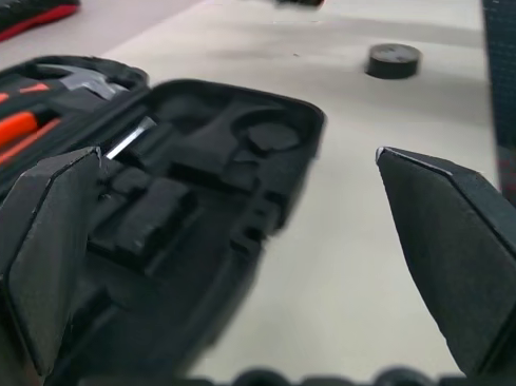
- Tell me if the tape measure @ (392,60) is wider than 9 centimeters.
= no
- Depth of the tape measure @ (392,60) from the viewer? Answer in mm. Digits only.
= 378
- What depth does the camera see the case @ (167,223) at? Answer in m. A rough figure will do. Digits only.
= 0.21
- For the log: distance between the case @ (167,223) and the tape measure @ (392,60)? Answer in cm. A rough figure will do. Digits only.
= 28
